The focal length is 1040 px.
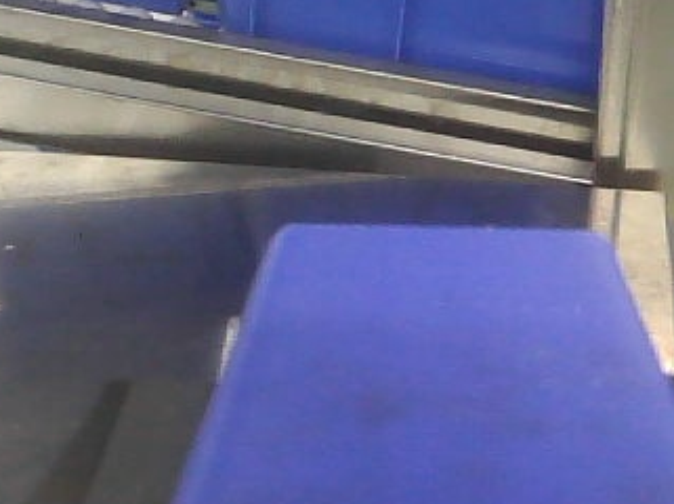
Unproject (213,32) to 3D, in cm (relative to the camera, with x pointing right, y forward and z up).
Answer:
(-7.9, 67.0, 14.1)

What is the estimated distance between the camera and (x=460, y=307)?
4.08 inches

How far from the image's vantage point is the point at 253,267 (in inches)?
21.26

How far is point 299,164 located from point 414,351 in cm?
55.8

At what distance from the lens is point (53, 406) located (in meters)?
0.453

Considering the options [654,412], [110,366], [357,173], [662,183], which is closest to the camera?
[654,412]

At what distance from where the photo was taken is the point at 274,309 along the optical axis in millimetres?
106

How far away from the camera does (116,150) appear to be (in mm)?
673

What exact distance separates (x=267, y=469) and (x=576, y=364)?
3.0 centimetres

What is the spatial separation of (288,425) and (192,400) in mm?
20

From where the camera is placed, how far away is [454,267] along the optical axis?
4.35 inches

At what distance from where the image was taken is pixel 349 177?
62.1 centimetres

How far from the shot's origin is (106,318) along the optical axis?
1.659 ft

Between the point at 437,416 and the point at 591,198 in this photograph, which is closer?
the point at 437,416

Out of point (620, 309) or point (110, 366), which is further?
point (110, 366)

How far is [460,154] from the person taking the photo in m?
0.627

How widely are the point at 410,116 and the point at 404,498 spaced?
22.86 inches

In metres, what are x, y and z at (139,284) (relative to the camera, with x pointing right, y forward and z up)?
(-0.096, 0.529, -0.015)

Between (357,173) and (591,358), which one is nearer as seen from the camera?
(591,358)

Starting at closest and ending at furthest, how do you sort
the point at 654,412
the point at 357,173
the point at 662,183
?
the point at 654,412 → the point at 662,183 → the point at 357,173

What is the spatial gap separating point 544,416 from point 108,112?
1.980 ft

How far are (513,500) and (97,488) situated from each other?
3.8 cm

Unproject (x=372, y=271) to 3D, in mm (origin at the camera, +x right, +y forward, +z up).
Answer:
(4, 111, -2)
